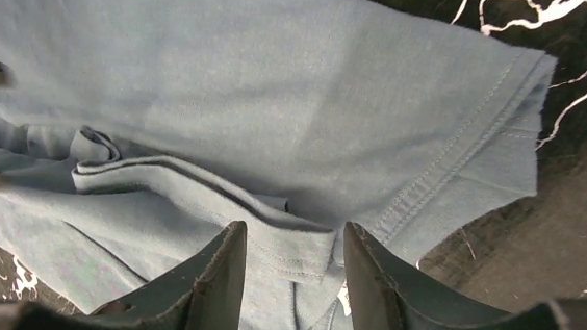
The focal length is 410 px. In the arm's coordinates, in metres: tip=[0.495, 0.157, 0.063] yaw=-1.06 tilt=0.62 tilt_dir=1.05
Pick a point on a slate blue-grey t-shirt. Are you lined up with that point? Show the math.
Slate blue-grey t-shirt: at (194, 93)
Where the gripper would land if lowered straight down: (328, 186)
Offset right in the picture ~ -0.071 m
Offset up in the picture ~ 0.039 m
Picture right, in the arm's axes = (cos(yaw), sin(yaw)) = (cos(-1.06), sin(-1.06)) = (0.489, -0.872)
Picture up, in the arm's axes = (-sin(yaw), cos(yaw)) = (0.872, 0.489)
Move = offset right * picture right + offset up * picture up = -0.071 * (0.489, -0.872) + 0.039 * (0.872, 0.489) = (-0.001, 0.081) m
New position = tip + move = (0.495, 0.157) + (-0.001, 0.081) = (0.494, 0.238) m
Length of the move = sqrt((-0.001)**2 + 0.081**2) = 0.081 m
Lined up (within 0.02 m)? 0.081 >= 0.02, so no
